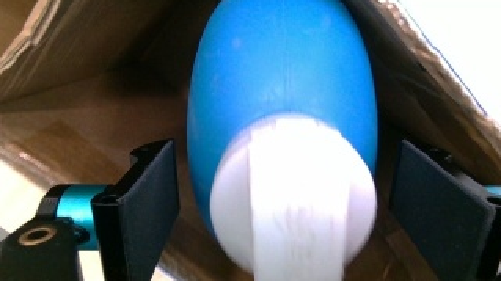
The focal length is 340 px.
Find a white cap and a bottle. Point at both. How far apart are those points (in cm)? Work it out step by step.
White cap: at (292, 209), depth ≈ 5.7 cm
Bottle: at (280, 85), depth ≈ 6.4 cm
Offset in the image plane ≈ 2.2 cm
Depth offset = 6.4 − 5.7 = 0.7 cm
Total distance = √(offset in the image plane² + depth offset²) = √(2.2² + 0.7²) = 2.3 cm
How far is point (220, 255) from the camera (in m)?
0.120
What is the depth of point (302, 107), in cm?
6.3
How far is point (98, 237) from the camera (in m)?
0.067
